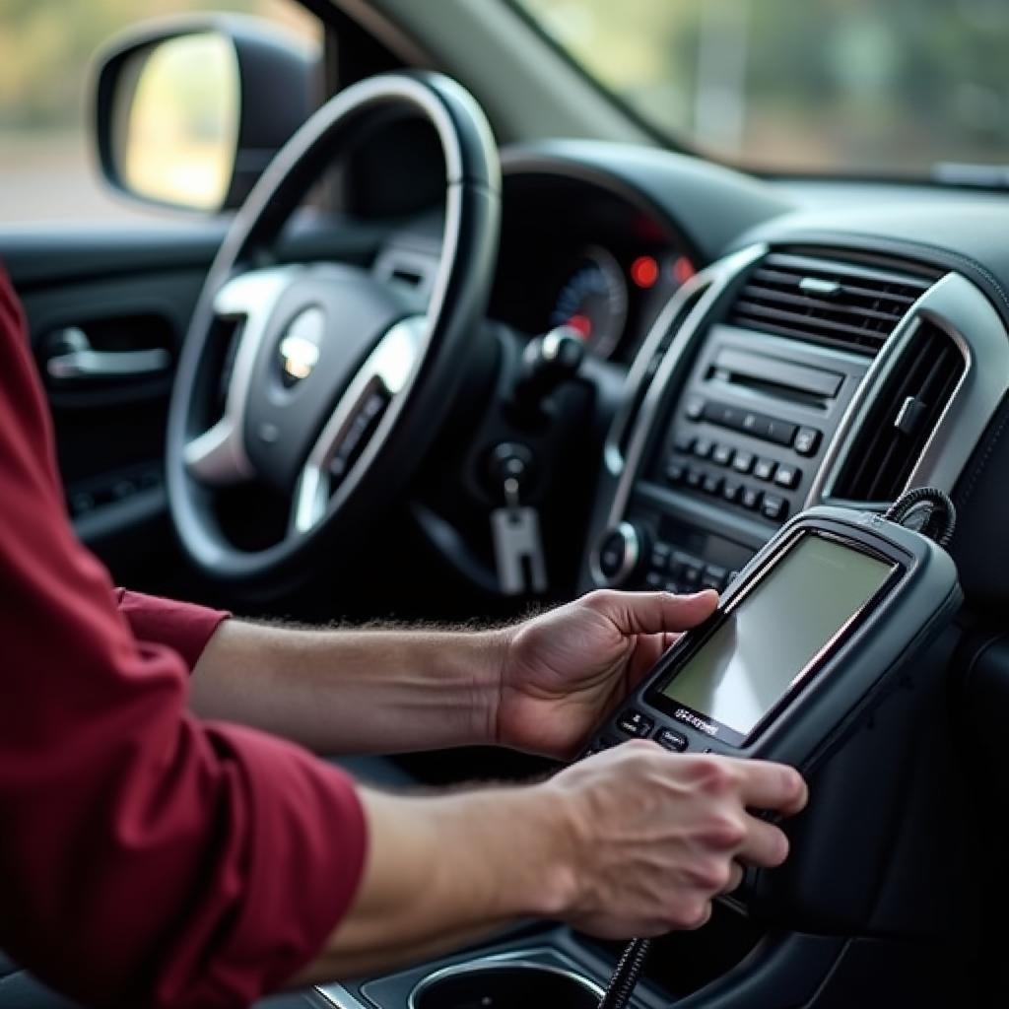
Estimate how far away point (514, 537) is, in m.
1.956
